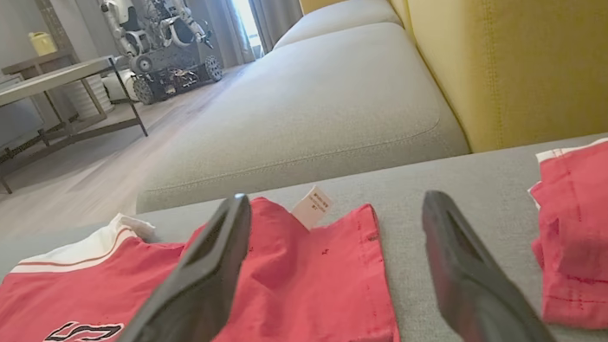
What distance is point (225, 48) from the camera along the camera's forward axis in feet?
12.638

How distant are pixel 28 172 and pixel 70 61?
3.438ft

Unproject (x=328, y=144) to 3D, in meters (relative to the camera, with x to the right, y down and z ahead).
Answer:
(0.038, -0.041, 0.655)

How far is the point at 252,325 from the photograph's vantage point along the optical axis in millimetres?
257

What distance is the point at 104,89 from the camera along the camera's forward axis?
3524 millimetres

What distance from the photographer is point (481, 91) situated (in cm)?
55.9

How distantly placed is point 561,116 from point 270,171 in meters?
0.409

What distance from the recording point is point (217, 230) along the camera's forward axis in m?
0.098

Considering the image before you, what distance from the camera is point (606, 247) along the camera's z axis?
198 millimetres

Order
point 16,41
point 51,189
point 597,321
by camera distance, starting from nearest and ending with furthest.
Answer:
point 597,321
point 51,189
point 16,41

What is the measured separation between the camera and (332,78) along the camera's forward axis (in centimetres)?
92.9

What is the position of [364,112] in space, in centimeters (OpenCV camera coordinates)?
(9.8, -9.6, 68.8)

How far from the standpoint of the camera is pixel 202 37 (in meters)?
3.472

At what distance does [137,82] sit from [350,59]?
2.794 m

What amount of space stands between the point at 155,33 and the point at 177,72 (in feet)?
1.268

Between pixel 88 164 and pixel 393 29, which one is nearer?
pixel 393 29

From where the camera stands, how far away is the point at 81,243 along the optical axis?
1.519 ft

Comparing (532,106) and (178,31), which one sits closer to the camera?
(532,106)

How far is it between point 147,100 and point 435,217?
3590mm

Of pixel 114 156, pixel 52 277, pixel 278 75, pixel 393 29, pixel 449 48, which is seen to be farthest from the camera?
pixel 114 156

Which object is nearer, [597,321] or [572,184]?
[597,321]

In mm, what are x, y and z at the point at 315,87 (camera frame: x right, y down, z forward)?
(25, -176, 897)

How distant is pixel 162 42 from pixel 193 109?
3.347 feet
